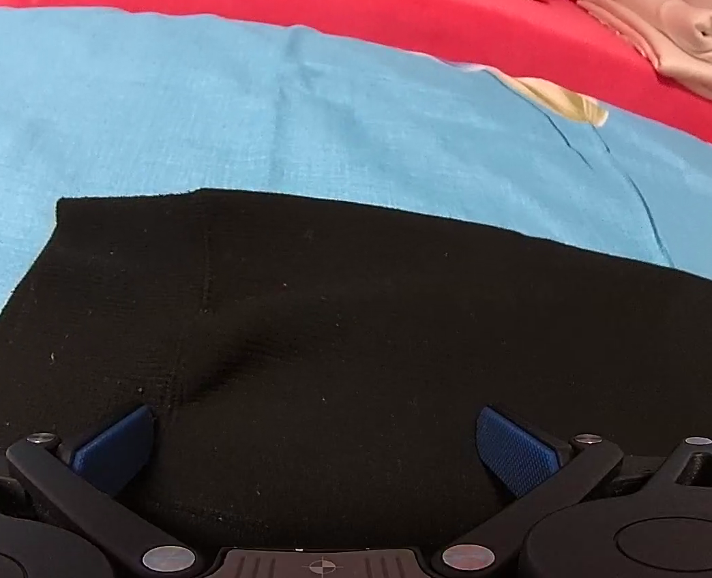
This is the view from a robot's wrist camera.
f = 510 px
camera to pixel column 137, row 540 distance pls
[A] 30 millimetres
[B] 132 millimetres
[C] 63 millimetres
[D] 14 millimetres
Answer:
C
How far into the scene is pixel column 170, row 389, counting from the camera?
[A] 15 millimetres
[B] 32 millimetres
[C] 136 millimetres
[D] 66 millimetres
Answer:
C
Which object has the greater depth, pixel column 609, row 474 or pixel column 202, row 320?
[A] pixel column 609, row 474
[B] pixel column 202, row 320
Answer:
B
In terms of distance from the camera, does pixel column 350, row 97 exceed pixel column 489, row 550?
[A] Yes
[B] No
Answer:
A
Pixel column 46, row 255 is how far from the camera?
[A] 272 millimetres
[B] 160 millimetres
Answer:
B
